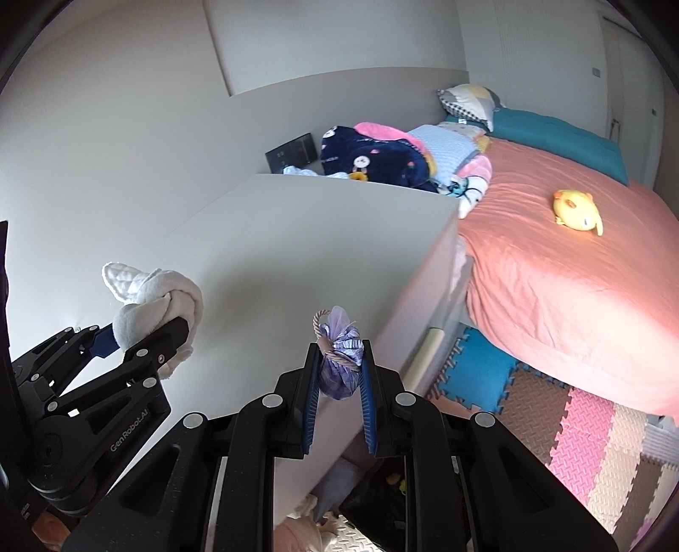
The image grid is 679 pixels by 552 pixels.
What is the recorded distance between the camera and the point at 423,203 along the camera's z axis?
0.342 m

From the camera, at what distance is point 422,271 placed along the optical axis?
27.1 centimetres

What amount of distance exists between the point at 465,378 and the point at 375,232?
0.805 meters

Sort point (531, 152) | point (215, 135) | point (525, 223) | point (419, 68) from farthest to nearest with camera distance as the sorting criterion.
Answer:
point (531, 152)
point (419, 68)
point (525, 223)
point (215, 135)

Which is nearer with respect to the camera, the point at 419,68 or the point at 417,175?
the point at 417,175

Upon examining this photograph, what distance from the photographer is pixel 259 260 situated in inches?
12.64

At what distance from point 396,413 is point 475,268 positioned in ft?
2.433

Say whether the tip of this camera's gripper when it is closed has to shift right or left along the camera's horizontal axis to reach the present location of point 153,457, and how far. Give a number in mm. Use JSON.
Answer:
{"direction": "left", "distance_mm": 52}

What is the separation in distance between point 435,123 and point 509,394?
60.80 inches

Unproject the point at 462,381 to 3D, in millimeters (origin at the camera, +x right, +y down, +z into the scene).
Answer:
(460, 355, 852)

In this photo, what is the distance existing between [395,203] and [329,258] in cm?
13.7

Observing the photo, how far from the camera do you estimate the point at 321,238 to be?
1.067 feet

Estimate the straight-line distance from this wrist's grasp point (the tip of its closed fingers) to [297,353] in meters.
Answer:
0.098

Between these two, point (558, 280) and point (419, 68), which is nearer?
point (558, 280)

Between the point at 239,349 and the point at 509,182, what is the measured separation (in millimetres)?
1142

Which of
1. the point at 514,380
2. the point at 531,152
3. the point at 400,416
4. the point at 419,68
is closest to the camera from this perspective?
the point at 400,416

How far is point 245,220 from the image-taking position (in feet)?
1.360

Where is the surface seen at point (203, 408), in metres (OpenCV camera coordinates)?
(-0.120, 0.108, 0.190)

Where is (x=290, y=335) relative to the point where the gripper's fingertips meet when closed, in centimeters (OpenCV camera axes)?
(-4.6, 0.8, 10.2)

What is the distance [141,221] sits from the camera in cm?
41.0

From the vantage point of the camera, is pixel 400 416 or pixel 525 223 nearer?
pixel 400 416

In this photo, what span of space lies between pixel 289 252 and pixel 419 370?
1.181ft

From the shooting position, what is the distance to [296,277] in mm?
284

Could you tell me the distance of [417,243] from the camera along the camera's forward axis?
28.7 centimetres

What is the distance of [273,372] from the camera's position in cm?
20.7

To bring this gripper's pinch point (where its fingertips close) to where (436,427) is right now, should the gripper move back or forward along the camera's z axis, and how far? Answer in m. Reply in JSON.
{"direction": "back", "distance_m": 0.067}

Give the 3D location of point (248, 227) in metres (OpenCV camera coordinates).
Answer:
(-0.146, -0.093, 0.392)
